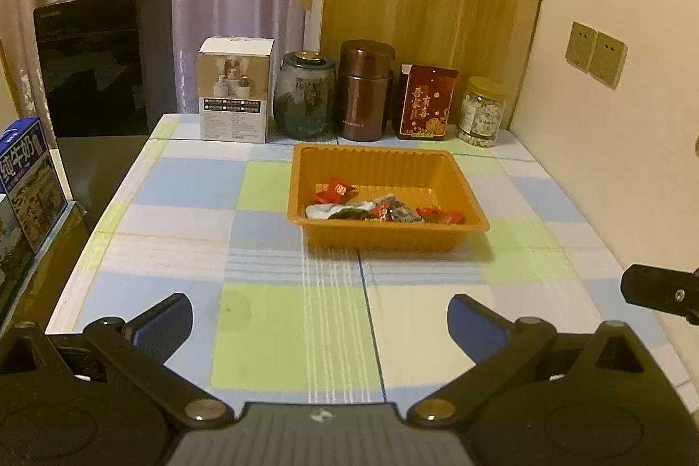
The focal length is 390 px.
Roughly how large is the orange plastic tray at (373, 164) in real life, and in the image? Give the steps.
Physical span ≈ 27.6 cm
Edges: (288, 195), (479, 202)
Span in pixels = √((479 − 288)² + (202 − 195)²) = 191 px
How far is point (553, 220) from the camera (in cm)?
62.7
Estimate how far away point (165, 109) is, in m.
1.014
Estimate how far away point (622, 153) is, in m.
0.536
